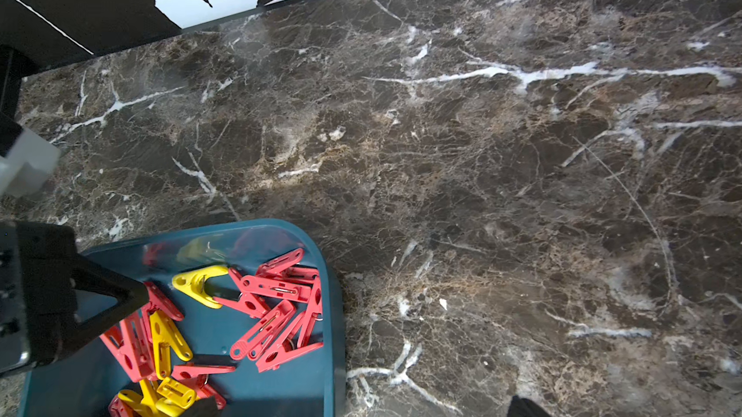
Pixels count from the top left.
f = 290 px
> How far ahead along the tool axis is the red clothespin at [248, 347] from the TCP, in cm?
11.8 centimetres along the approach axis.
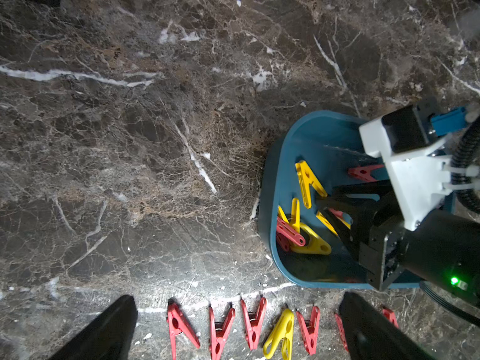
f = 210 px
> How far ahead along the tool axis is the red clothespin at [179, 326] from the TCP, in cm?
7.7 centimetres along the approach axis.
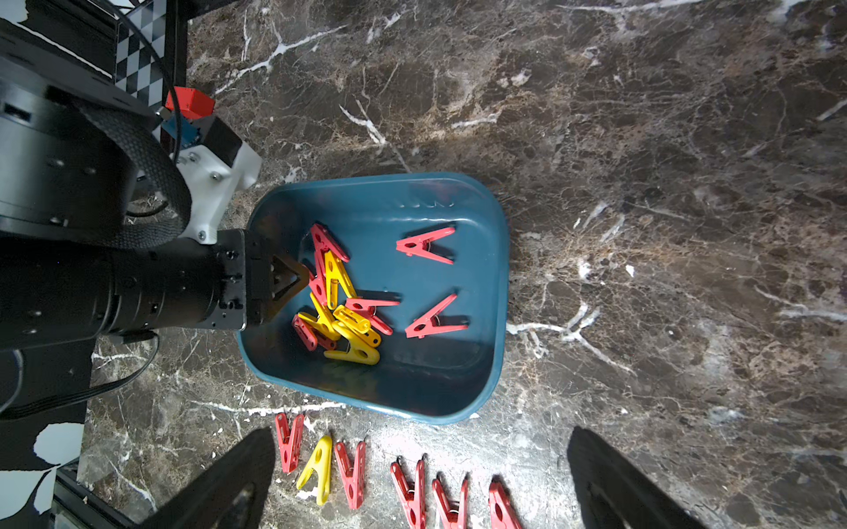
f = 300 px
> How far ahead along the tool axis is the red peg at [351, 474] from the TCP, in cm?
11.4 centimetres along the approach axis.
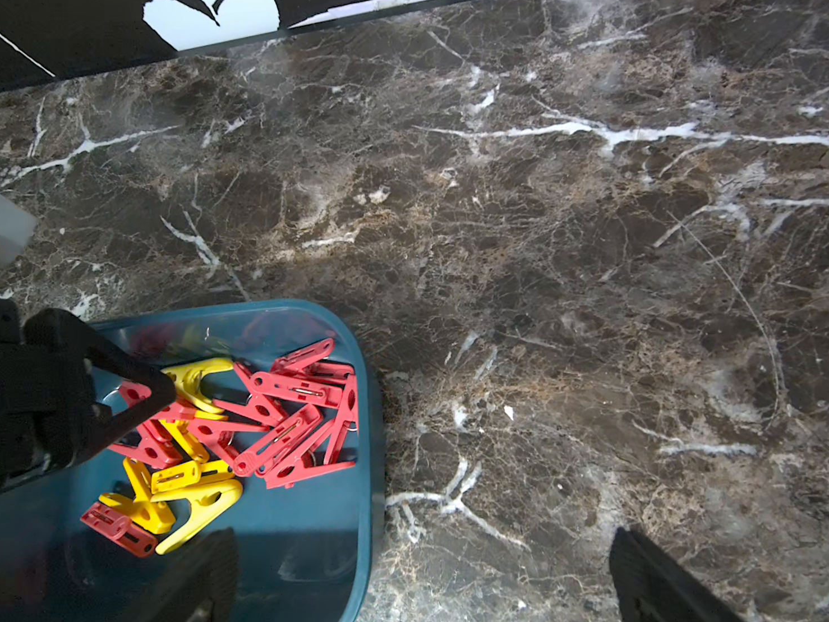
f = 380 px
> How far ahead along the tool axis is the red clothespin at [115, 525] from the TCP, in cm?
9.7 centimetres along the approach axis.
